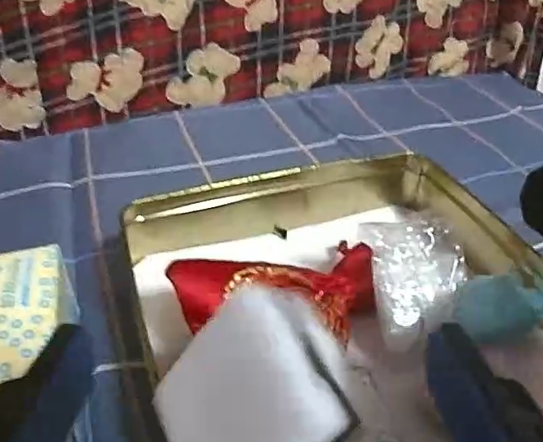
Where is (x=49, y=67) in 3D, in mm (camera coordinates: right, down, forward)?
(-202, -138, 406)

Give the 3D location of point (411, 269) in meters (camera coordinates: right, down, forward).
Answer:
(0.069, 0.024, 0.241)

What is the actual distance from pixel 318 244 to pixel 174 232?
89mm

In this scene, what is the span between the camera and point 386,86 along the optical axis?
54.7cm

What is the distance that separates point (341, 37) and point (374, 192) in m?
0.25

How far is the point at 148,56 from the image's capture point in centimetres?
44.6

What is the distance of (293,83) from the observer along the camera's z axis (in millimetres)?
525

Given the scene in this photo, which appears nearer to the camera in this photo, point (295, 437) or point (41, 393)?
point (41, 393)

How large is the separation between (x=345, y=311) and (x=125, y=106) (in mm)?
333

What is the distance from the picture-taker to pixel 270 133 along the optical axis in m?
0.45

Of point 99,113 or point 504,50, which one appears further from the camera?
point 504,50

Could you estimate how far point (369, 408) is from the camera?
139 mm

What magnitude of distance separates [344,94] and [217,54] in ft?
0.47

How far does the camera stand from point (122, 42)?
16.76 inches

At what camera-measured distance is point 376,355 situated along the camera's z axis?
0.24 metres

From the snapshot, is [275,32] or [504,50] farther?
[504,50]

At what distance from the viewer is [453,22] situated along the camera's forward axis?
55.1cm

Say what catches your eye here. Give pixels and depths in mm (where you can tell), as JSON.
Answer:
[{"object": "red pouch", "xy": [202, 286], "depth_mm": 207}, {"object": "white sponge block", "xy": [259, 416], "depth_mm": 135}, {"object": "clear bag", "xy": [413, 277]}, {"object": "open gold tin", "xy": [271, 183], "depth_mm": 298}]
